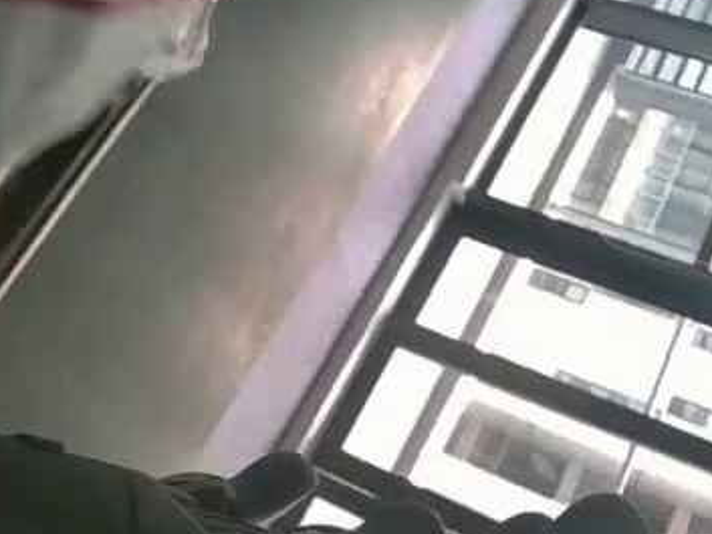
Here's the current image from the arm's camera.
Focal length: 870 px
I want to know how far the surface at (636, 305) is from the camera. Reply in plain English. The depth is 9.4 feet.
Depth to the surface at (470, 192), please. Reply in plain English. 10.3 feet, roughly.
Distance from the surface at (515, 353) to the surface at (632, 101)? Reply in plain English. Best guess: 3.8 feet.
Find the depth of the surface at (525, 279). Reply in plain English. Roughly 9.9 feet from the viewpoint.
